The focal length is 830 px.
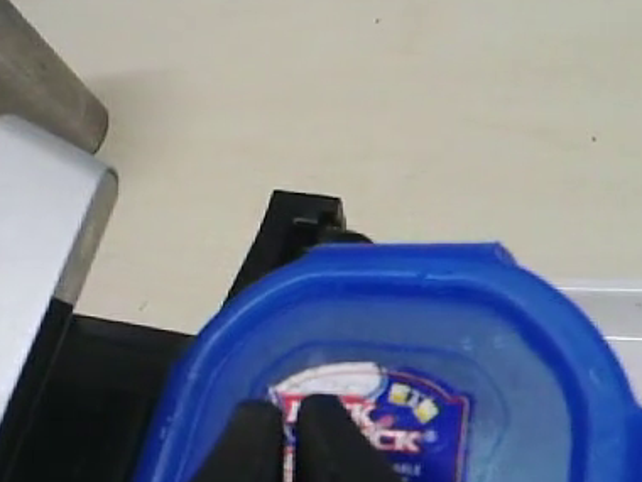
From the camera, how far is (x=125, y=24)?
56.4 cm

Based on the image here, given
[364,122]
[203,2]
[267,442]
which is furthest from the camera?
[203,2]

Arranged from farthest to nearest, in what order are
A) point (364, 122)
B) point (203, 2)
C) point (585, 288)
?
1. point (203, 2)
2. point (364, 122)
3. point (585, 288)

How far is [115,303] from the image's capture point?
428 millimetres

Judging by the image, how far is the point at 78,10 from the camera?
0.60 m

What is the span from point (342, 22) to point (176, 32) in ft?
0.41

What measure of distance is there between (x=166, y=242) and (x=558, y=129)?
201 mm

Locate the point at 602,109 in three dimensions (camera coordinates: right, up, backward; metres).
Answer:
(0.116, 0.054, -0.358)

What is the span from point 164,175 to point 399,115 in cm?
13.9

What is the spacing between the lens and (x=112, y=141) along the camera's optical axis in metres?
0.50

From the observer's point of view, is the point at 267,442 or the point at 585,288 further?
the point at 585,288

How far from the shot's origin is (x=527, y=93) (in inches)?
14.93

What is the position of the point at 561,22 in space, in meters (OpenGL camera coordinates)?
(0.109, 0.099, -0.392)

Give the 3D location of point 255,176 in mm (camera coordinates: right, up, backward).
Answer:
(-34, 33, -431)

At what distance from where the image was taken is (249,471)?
0.09m

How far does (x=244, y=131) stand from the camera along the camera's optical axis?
45.3 centimetres

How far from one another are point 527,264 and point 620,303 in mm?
39

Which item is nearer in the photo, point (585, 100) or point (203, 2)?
point (585, 100)

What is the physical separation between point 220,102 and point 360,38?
87mm

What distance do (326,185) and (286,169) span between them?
2.8cm

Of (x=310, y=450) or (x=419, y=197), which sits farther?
(x=419, y=197)

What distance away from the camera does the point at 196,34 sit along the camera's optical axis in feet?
1.71

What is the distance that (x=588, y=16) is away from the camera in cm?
38.7
